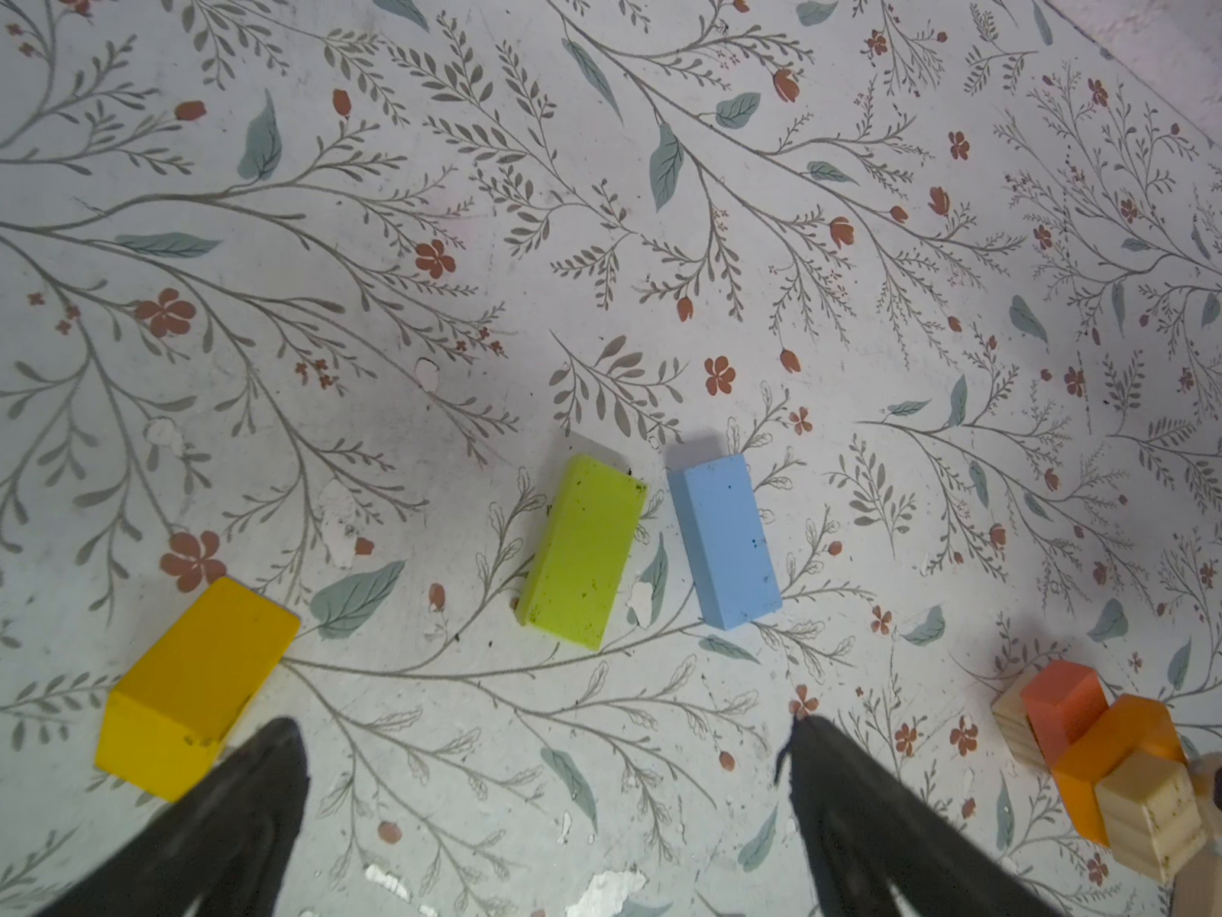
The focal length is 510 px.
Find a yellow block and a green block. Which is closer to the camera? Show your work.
Yellow block: at (181, 695), depth ≈ 13.8 cm
Green block: at (573, 581), depth ≈ 18.3 cm
Compare the depths: 13.8 < 18.3
Closer to the camera: yellow block
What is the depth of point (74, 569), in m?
0.15
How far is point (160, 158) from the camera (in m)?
0.17
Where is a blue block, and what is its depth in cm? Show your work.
Position in the image: (716, 504)
Edges: (687, 553), (764, 533)
Size in the image = √((764 - 687)² + (553 - 533)²) = 80 px
Real size ≈ 3.2 cm
Distance from the camera = focal length · real size / size in the image = 510 · 3.2 / 80 = 20.4 cm
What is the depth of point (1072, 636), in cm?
27.1
